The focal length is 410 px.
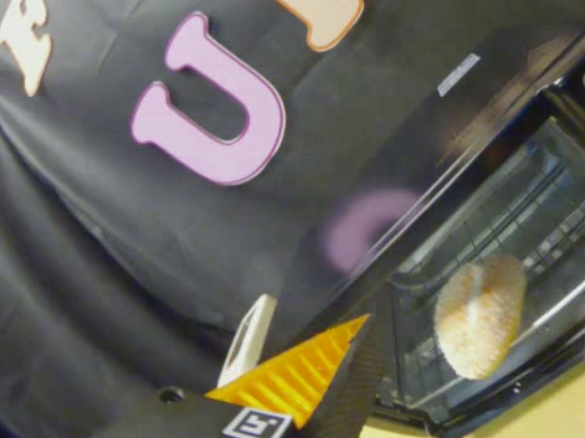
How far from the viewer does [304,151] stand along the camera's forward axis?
71.4 cm

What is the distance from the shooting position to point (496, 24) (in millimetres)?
521

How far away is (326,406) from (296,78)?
636mm

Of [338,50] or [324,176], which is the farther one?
[324,176]

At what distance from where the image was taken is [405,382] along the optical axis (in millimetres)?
295

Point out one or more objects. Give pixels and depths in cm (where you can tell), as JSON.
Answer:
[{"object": "food", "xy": [478, 317], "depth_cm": 20.7}, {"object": "toaster oven", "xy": [552, 196]}, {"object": "black cloth wall", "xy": [54, 246]}]

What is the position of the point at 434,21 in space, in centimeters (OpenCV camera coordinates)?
(20.0, -35.9, 54.6)

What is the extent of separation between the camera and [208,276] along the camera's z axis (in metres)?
0.92

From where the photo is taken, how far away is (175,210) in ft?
2.79

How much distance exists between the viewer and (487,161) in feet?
0.55

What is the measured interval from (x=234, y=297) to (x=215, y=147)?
0.39 metres

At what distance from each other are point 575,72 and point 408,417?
29.5cm

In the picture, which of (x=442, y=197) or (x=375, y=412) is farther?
(x=375, y=412)

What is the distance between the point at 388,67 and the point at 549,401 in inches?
22.86

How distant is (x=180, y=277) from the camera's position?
941mm

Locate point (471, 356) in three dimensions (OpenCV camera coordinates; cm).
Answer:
(9.3, 9.4, 20.7)

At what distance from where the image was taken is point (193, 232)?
0.87m

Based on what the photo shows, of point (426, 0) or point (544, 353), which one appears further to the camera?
point (426, 0)
